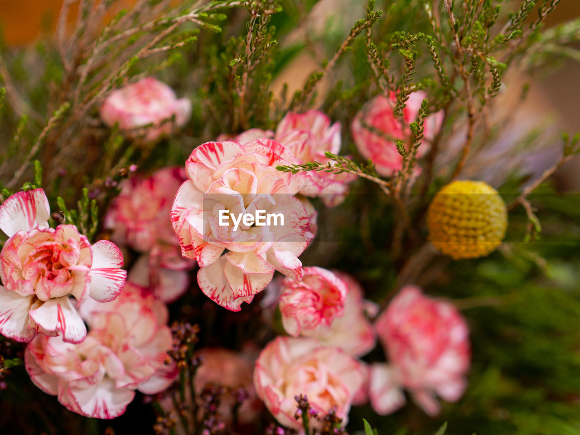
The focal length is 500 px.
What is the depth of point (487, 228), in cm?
18.0
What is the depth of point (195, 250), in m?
0.143
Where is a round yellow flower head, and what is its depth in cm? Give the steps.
Location: (467, 219)
Edge pixels: (428, 236), (505, 203)
Apparent size = √((505 - 428)² + (236 - 203)²) = 84 px
Actual size ≈ 3.0 cm
Distance from the camera = focal length · actual size / apparent size = 500 · 3.0 / 84 = 17.9 cm
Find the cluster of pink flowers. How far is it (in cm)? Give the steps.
Location: (107, 356)
Edge pixels: (43, 390), (166, 325)
Apparent size = √((166 - 43)² + (390 - 325)²) = 139 px
Actual size ≈ 4.7 cm
Distance from the camera = focal length · actual size / apparent size = 500 · 4.7 / 139 = 16.9 cm
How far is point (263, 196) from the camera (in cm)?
14.7
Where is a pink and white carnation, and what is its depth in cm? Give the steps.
Location: (240, 197)
Edge pixels: (239, 144), (239, 308)
Apparent size = 308 - 144 = 164 px
Actual size ≈ 4.9 cm
Distance from the camera = focal length · actual size / apparent size = 500 · 4.9 / 164 = 14.9 cm
